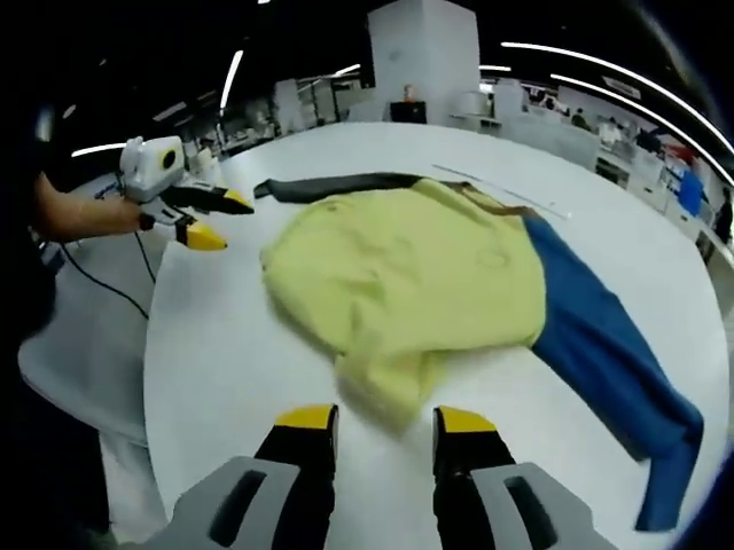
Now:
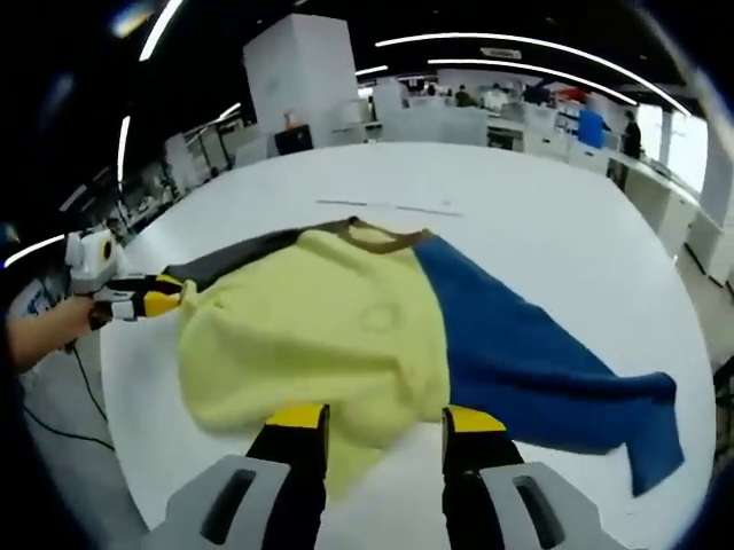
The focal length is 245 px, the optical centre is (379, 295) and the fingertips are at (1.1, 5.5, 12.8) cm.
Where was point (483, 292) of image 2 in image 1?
[577, 272]
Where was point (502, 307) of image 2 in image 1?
[592, 289]
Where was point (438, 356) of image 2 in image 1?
[539, 299]
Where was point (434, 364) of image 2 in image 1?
[534, 305]
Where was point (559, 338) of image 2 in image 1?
[628, 324]
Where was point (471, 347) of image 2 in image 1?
[565, 304]
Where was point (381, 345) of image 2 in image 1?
[492, 278]
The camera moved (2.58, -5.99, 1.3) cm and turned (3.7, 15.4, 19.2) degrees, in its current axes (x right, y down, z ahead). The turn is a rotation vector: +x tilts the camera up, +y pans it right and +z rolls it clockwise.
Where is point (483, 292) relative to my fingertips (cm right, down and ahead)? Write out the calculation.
In image 1: (577, 272)
Lens distortion: too large to triangulate
Depth ~ 21.4 cm
Right of the camera ~ 9.7 cm
Down from the camera ~ -0.3 cm
Offset = (right, down, depth) - fingertips = (9.7, -0.3, 21.4) - (1.1, 5.5, 12.8) = (8.6, -5.8, 8.6) cm
Between the fingers? no
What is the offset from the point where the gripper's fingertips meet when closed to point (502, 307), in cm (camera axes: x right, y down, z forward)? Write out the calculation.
In image 1: (592, 289)
Lens distortion: too large to triangulate
Depth ~ 19.9 cm
Right of the camera ~ 11.1 cm
Down from the camera ~ 1.1 cm
Offset = (right, down, depth) - fingertips = (11.1, 1.1, 19.9) - (1.1, 5.5, 12.8) = (10.0, -4.4, 7.1) cm
Between the fingers? no
